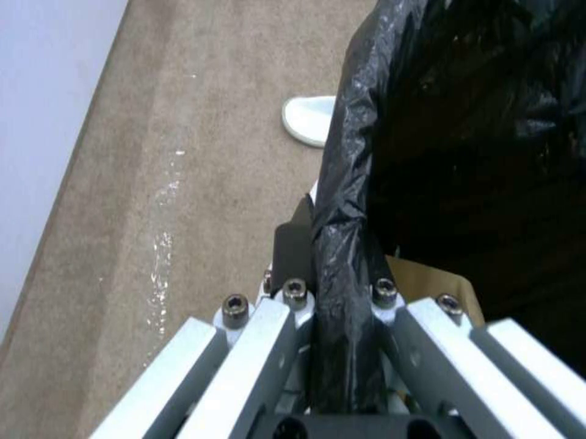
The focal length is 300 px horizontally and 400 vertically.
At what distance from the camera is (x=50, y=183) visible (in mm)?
551

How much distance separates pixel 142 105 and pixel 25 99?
0.22 meters

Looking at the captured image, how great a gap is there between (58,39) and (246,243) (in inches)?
18.59

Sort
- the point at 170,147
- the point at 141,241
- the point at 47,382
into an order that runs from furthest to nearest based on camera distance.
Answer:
the point at 170,147 > the point at 141,241 > the point at 47,382

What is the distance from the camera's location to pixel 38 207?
524 mm

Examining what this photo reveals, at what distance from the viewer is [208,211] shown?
1.911 ft

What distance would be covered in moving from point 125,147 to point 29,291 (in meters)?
0.26

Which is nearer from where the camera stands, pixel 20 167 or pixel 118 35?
pixel 20 167

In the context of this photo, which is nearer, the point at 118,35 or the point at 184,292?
the point at 184,292

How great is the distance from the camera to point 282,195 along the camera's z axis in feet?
1.97

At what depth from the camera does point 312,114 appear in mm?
659

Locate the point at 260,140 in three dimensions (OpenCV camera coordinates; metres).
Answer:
(-0.073, -0.130, 0.659)

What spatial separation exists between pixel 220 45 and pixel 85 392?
0.65m

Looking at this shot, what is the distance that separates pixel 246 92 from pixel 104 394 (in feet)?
1.75

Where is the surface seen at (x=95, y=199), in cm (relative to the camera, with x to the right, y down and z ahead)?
(-39.1, -3.0, 58.6)

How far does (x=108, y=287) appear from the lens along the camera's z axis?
515 mm

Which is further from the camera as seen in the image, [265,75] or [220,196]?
[265,75]

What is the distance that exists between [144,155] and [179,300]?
27.0 cm

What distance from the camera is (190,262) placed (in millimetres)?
539

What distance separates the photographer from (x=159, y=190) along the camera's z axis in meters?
0.60

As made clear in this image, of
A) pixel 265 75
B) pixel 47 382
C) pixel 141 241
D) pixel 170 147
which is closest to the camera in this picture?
pixel 47 382

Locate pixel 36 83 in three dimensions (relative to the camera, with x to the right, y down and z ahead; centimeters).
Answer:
(-45.2, -17.9, 52.1)

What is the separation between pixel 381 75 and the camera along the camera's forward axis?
0.12 meters
